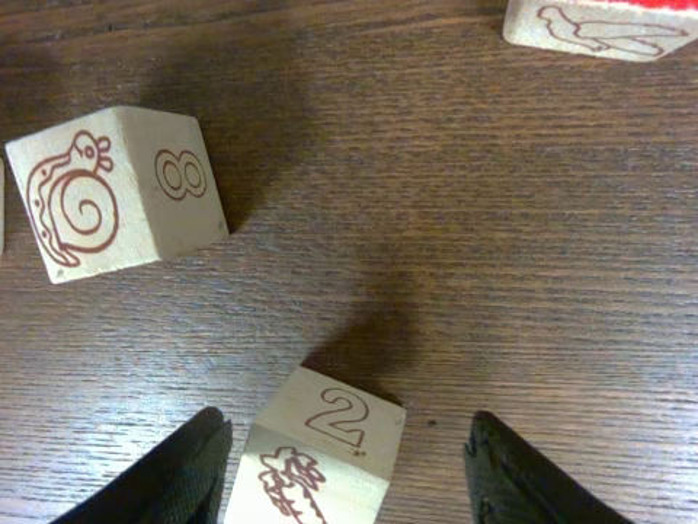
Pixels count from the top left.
the point at (596, 121) vs the point at (2, 334) closest:
The point at (596, 121).
Distance (the point at (188, 146), the point at (192, 157)):
3 millimeters.
distance from the point at (454, 248) to the point at (333, 412):
47 millimeters.
